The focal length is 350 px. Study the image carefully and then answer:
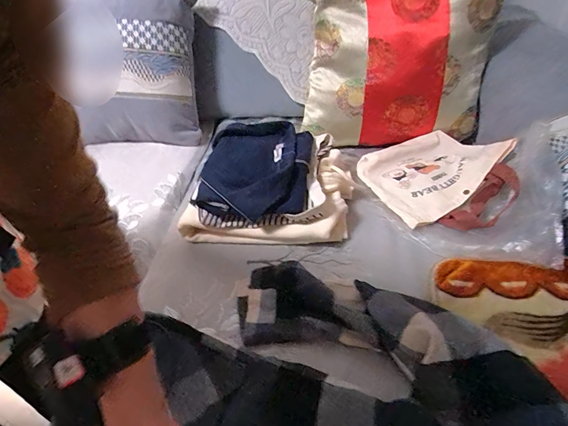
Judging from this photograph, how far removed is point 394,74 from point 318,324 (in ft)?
1.98

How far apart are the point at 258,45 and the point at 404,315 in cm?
80.9

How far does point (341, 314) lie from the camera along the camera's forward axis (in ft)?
1.67

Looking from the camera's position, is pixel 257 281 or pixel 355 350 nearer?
pixel 355 350

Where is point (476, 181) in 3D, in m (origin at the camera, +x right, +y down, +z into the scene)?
(0.374, -0.061, 0.690)

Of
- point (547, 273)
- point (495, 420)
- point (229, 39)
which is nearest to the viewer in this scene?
point (495, 420)

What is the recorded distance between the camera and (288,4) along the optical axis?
0.90 meters

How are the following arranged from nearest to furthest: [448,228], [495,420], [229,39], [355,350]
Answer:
1. [495,420]
2. [355,350]
3. [448,228]
4. [229,39]

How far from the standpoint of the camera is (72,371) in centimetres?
28.6

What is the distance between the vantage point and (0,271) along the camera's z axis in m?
0.46

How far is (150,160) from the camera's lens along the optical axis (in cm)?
95.6

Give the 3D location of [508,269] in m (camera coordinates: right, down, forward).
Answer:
(0.359, 0.090, 0.569)

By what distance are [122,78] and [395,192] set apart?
28.88 inches

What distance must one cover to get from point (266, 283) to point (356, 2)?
25.50 inches

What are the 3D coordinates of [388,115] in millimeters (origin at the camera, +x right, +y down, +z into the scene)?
(255, -239, 865)

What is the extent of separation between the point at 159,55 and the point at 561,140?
86.4 cm

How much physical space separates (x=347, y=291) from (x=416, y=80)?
1.745 ft

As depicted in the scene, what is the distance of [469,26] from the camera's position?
839 millimetres

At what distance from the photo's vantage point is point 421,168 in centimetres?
78.7

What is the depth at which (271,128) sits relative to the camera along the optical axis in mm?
753

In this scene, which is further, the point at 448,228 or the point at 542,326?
the point at 448,228

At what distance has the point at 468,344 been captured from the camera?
438mm
